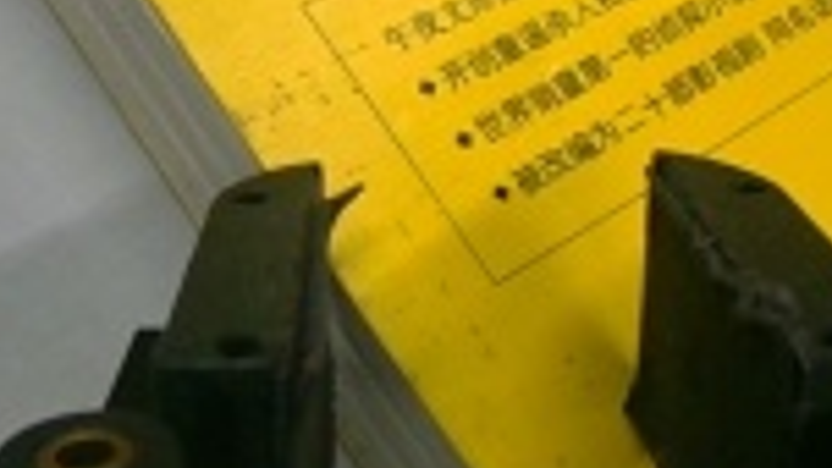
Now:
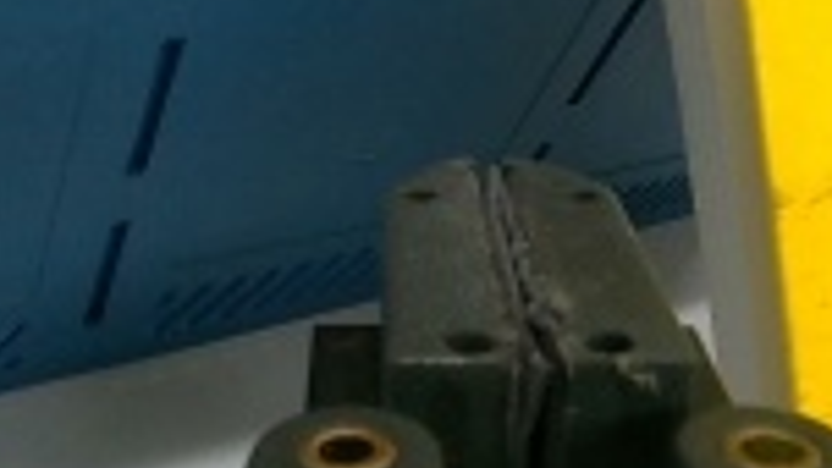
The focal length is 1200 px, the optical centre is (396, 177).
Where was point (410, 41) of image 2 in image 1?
out of view
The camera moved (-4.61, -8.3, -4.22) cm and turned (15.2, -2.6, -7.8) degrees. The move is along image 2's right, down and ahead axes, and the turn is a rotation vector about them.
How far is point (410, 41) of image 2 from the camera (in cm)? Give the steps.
In image 1: out of view, so can't triangulate
Depth ≈ 17.4 cm
